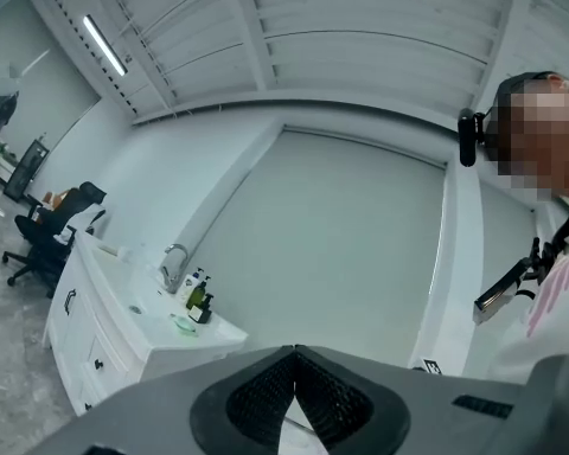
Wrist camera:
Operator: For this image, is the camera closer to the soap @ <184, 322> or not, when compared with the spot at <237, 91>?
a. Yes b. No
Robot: a.
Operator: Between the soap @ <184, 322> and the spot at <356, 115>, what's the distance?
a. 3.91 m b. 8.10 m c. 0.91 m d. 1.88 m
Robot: d.
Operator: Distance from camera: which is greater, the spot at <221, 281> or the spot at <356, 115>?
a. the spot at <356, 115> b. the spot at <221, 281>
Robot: a.
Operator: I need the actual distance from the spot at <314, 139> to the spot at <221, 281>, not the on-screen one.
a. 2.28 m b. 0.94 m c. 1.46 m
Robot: c.
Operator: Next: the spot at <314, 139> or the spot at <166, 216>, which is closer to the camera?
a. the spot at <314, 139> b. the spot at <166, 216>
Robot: b.
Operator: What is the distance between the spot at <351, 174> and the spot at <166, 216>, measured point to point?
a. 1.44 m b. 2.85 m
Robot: a.
